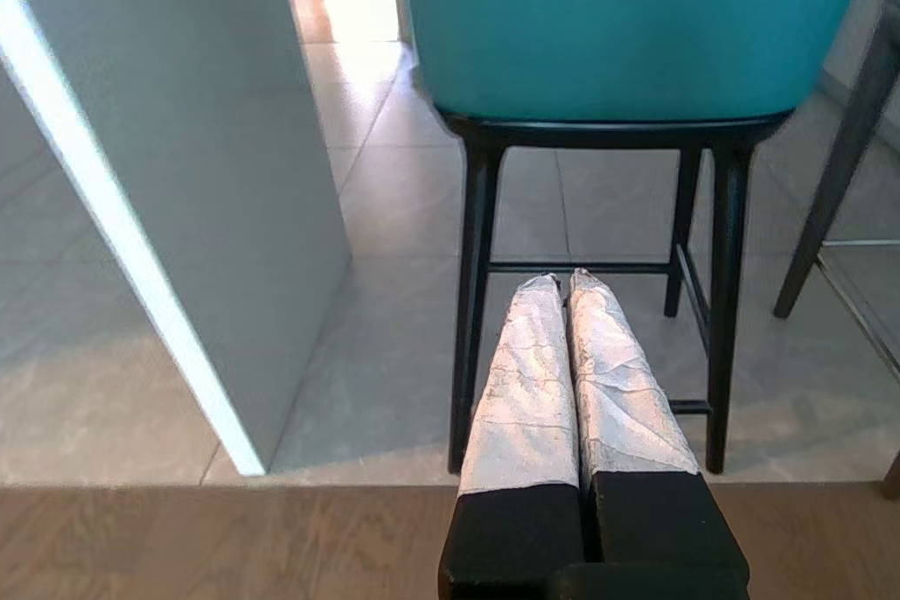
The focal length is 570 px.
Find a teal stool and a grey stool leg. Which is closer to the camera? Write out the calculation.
Teal stool: pixel (681, 75), depth ≈ 48.7 cm
Grey stool leg: pixel (883, 59), depth ≈ 83.8 cm
Depths: 48.7 < 83.8
Closer to the camera: teal stool
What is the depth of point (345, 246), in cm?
133.2
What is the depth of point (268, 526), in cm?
83.4
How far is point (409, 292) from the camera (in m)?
1.263
